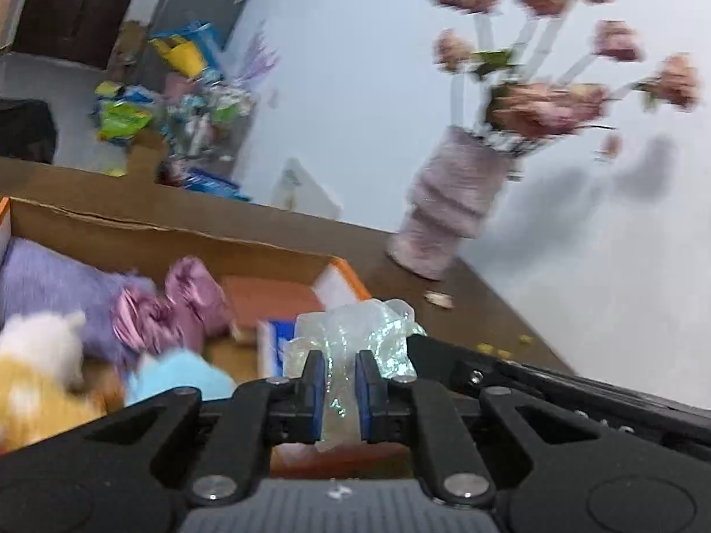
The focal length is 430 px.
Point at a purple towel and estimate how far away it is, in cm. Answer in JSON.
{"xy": [34, 280], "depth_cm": 25.4}
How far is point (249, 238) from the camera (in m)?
0.55
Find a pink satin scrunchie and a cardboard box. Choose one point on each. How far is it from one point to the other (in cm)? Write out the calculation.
Pink satin scrunchie: at (188, 283), depth ≈ 32.7 cm
Cardboard box: at (105, 244), depth ≈ 32.4 cm
Difference across the image ≈ 8.3 cm
Depth difference = 32.7 - 32.4 = 0.3 cm
Total distance = sqrt(difference across the image^2 + depth difference^2) = sqrt(8.3^2 + 0.3^2) = 8.3 cm
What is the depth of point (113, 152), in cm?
225.9
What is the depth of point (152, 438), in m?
0.07
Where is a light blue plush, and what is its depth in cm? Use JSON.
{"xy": [176, 369], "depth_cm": 24.5}
